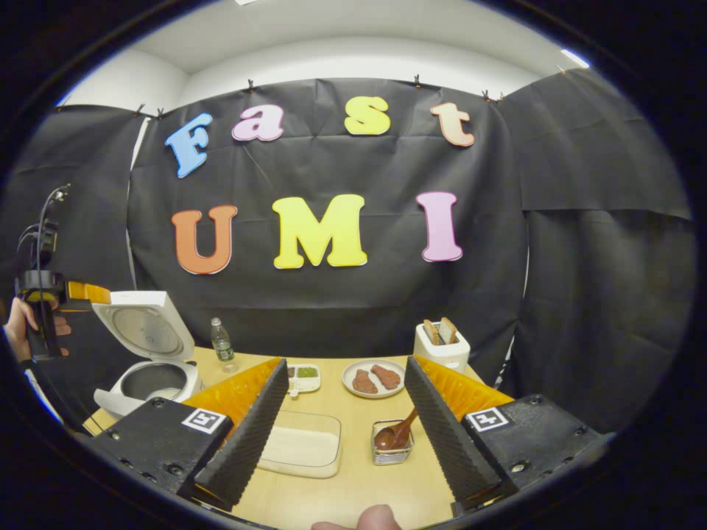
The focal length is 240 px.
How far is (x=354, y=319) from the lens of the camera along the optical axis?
91.5 centimetres

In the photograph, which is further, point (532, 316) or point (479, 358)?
point (479, 358)

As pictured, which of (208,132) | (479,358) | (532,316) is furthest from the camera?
(479,358)

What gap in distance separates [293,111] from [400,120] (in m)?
0.487

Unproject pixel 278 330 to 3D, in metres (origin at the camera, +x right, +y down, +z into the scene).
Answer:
(-0.305, 0.303, 0.892)

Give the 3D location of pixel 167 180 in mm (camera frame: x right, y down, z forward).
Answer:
(-811, -432, 734)

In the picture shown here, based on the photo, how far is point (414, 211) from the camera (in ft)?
3.005

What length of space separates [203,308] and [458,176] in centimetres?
128.2

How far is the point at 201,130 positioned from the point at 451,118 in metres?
1.202

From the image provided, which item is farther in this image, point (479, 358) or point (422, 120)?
point (479, 358)

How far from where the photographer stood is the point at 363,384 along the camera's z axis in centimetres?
63.0

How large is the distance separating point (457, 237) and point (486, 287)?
298 mm

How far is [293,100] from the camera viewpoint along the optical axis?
82.0cm

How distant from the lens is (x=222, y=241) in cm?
84.3

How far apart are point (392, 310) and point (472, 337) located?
0.451m

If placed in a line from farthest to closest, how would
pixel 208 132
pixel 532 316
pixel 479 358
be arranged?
pixel 479 358 > pixel 532 316 > pixel 208 132

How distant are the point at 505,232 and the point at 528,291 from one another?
1.139ft

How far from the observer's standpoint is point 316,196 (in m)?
0.891

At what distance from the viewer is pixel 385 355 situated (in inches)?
37.17

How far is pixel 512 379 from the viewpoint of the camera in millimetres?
899

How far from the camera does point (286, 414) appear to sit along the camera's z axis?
47.8 cm

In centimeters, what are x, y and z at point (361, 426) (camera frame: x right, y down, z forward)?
(2.4, 45.3, 45.7)

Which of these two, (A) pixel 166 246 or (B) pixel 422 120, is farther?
(B) pixel 422 120
